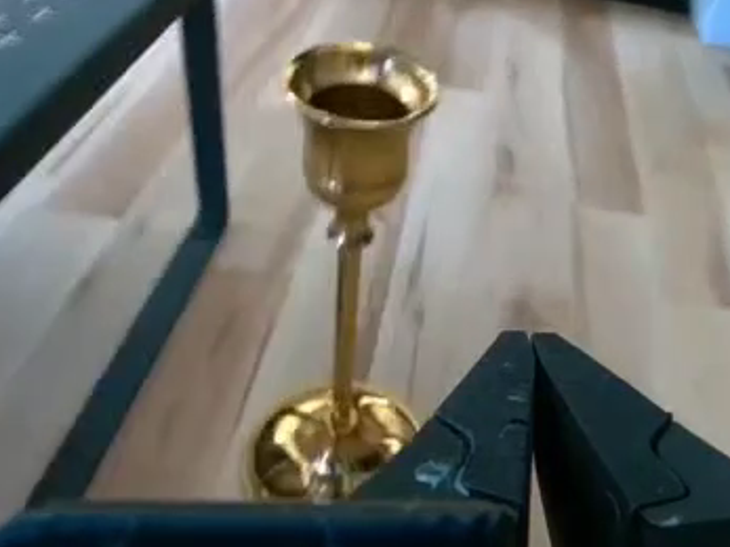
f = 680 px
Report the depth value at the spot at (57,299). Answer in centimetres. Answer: About 30.9 centimetres from the camera.
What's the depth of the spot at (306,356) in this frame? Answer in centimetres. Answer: Approximately 29.2 centimetres.
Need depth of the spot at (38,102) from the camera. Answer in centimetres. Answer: The depth is 17.3 centimetres.
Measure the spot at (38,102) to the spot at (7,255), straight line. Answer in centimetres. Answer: About 17.5 centimetres.
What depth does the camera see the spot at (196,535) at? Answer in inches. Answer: Somewhere near 1.4 inches.
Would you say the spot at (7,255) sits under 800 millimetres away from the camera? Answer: yes
